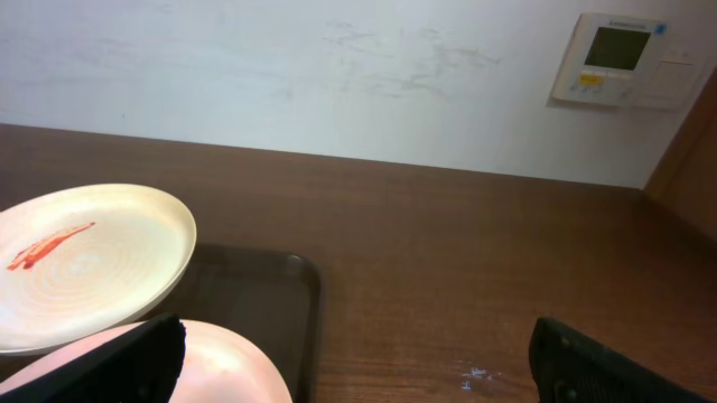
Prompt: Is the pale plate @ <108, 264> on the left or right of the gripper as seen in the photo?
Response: left

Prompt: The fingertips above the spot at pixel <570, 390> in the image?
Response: yes

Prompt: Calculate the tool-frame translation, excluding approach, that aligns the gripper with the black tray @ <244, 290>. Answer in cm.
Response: 10.3 cm left / 14.2 cm down

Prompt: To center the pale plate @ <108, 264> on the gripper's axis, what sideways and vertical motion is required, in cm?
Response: 22.0 cm left / 11.3 cm down

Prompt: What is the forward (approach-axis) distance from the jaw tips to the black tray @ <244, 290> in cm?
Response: 19.6 cm

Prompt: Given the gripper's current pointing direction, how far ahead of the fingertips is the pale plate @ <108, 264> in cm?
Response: 19.3 cm

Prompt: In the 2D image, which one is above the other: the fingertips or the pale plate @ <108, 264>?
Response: the pale plate @ <108, 264>

